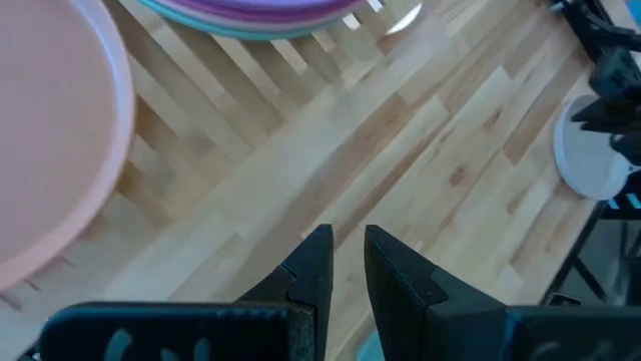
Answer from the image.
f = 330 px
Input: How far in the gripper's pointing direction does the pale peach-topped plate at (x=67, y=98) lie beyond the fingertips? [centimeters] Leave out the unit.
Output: 6.9
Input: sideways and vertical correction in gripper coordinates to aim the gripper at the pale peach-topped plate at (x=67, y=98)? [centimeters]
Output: left by 13.9, up by 4.0
